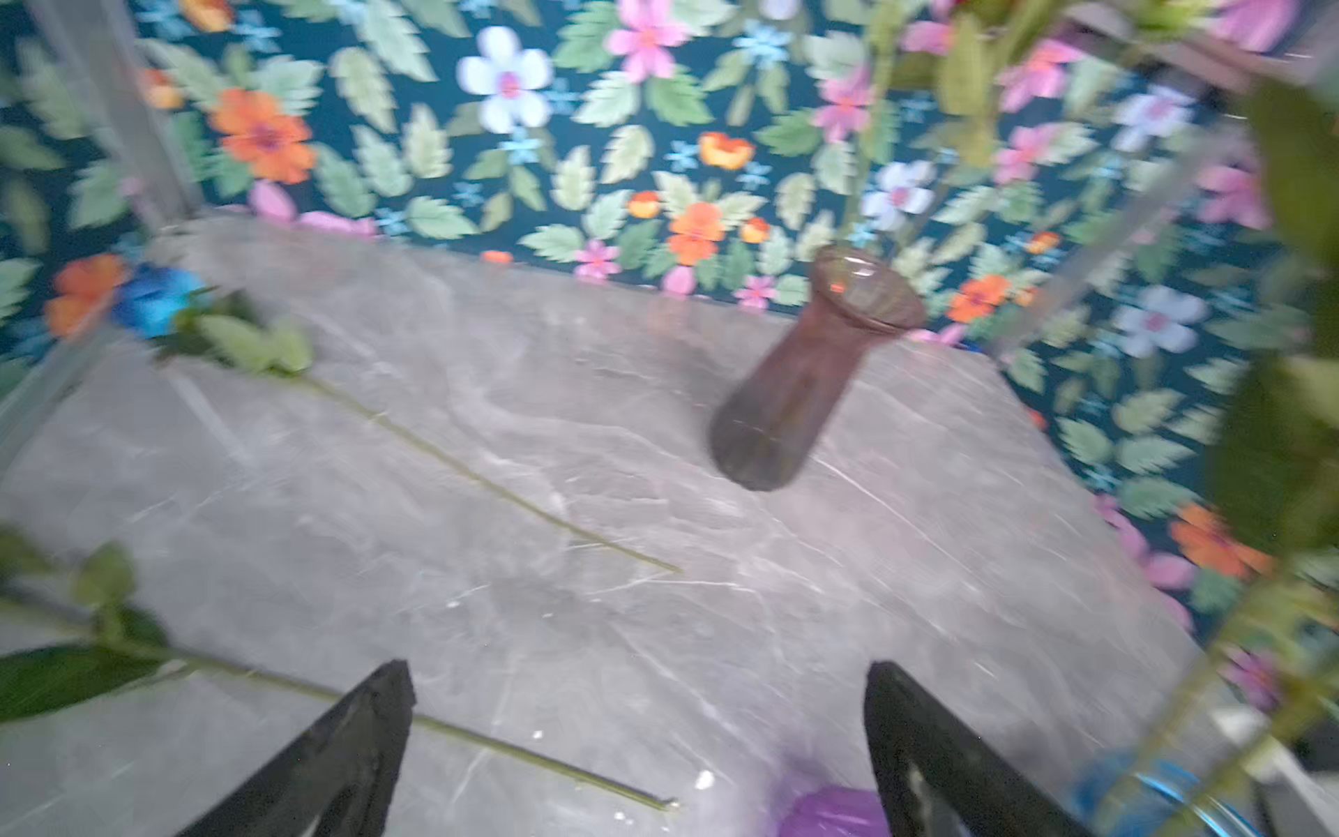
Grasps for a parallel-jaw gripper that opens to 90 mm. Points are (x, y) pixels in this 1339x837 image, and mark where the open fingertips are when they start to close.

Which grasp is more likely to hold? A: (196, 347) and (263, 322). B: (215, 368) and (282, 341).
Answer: A

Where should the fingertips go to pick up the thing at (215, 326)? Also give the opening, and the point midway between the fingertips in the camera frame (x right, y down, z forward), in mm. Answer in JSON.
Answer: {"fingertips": [[199, 346], [258, 322]], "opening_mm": 49, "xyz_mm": [-386, -77, 431]}

